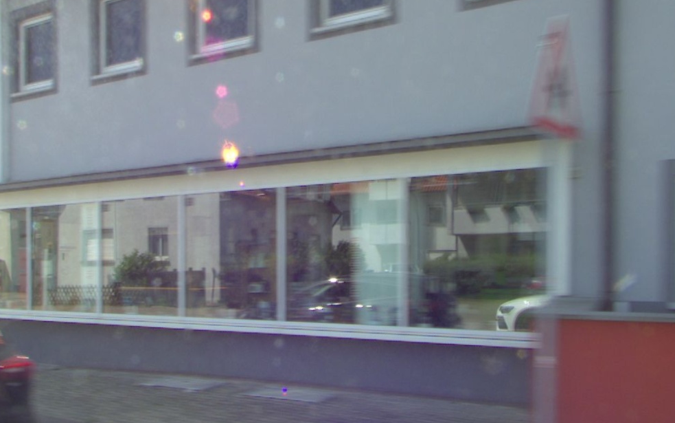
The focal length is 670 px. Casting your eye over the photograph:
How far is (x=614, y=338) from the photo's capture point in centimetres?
448

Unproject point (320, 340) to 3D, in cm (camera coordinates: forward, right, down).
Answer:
(840, -23, 155)

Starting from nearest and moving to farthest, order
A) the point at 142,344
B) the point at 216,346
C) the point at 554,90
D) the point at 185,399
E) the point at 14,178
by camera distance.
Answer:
the point at 554,90 → the point at 185,399 → the point at 216,346 → the point at 142,344 → the point at 14,178

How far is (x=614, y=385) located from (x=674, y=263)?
285 cm

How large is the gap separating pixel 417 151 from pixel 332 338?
2.33 metres

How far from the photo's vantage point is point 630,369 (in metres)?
4.41

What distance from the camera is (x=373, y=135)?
8.29m

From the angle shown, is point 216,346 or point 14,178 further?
point 14,178

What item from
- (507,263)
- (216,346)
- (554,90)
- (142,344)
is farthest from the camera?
(507,263)

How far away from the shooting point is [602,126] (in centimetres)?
722

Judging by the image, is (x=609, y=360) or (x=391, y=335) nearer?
(x=609, y=360)

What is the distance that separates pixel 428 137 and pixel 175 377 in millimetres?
4615

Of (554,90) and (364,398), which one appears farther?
(364,398)

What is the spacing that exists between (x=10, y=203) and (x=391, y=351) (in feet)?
23.2

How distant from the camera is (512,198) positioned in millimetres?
10518

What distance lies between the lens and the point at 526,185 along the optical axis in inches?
409

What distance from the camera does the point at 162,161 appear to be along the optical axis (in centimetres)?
970

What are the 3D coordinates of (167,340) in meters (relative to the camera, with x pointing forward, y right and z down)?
(9.48, -2.48, 1.80)

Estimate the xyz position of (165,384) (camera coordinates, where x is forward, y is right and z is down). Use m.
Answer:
(8.40, -2.22, 2.15)

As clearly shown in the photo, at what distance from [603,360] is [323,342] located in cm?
438

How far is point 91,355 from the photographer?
10.1 meters

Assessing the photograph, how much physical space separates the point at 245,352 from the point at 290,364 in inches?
28.5

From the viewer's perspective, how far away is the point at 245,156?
8.88m
